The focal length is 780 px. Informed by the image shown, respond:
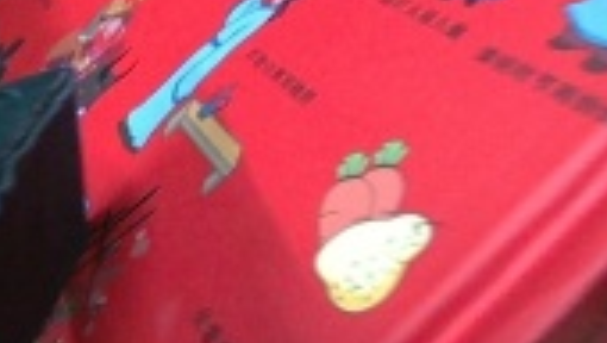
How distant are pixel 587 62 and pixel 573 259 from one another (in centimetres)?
2.0

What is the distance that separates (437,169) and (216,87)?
0.039 m

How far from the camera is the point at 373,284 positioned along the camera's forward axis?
0.069m

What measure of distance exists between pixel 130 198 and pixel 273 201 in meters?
0.023

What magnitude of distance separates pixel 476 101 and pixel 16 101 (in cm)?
4.9

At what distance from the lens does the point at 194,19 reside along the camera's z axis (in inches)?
4.92

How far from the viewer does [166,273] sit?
8.5 centimetres

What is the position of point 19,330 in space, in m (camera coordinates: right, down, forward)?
(-0.027, 0.015, 0.075)

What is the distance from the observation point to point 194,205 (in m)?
0.089

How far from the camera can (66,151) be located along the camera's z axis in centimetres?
8.7

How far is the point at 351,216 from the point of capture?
0.075 m

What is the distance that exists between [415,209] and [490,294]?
11 millimetres

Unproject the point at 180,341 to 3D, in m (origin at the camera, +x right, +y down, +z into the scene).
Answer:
(-0.012, 0.016, 0.078)

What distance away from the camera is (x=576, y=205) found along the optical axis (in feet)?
0.211

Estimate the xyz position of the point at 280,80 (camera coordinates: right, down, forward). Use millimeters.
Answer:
(-3, -11, 95)

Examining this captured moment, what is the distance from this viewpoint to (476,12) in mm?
84

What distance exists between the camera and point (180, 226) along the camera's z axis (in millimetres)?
88
